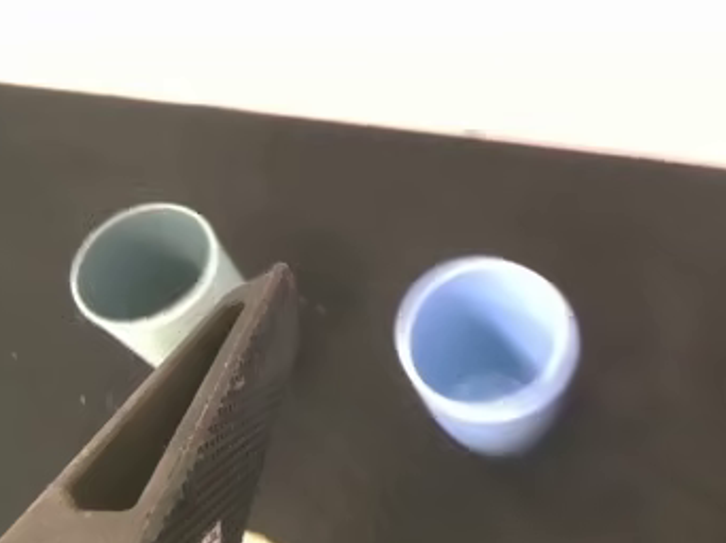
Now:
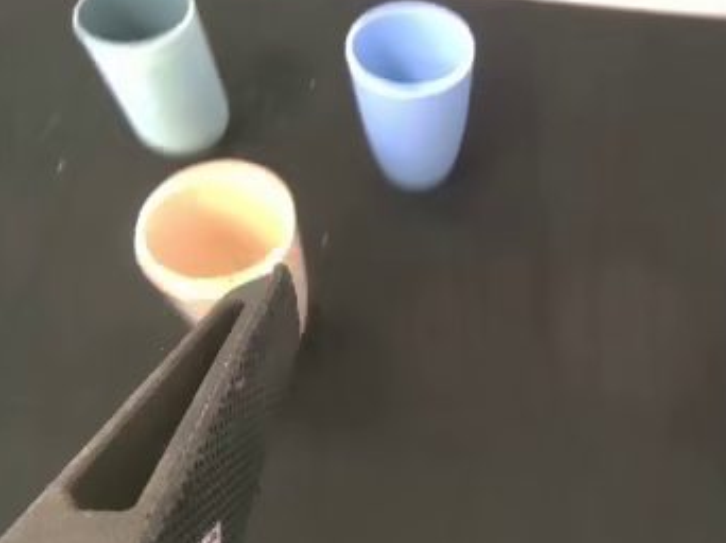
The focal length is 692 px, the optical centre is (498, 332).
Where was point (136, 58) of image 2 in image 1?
[137, 327]
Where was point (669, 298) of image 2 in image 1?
out of view
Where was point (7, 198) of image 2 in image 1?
[9, 435]
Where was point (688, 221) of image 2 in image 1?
out of view
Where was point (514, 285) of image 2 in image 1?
out of view
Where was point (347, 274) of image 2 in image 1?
out of view
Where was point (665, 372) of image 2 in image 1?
out of view
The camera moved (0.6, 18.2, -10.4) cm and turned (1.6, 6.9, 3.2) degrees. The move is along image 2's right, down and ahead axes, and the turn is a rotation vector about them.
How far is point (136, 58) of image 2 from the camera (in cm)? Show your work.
In image 1: (137, 327)
Lens distortion: small
Without the rotation = (137, 327) rotated by (-1.6, -6.9, -3.2) degrees = (24, 371)
Parallax in y = 371 - 58 = 313 px
Pixels from centre = 371 - 332 = 39 px
Depth = (focal length × move down - pixels from centre × move ahead) / parallax = (692 × 18.2 - 39 × (-10.4)) / 313 = (12594.4 - (-405.6)) / 313 = 13000 / 313 = 41.5 cm
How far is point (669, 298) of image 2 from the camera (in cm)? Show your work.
In image 1: out of view, so can't triangulate
Depth ≈ 46.5 cm
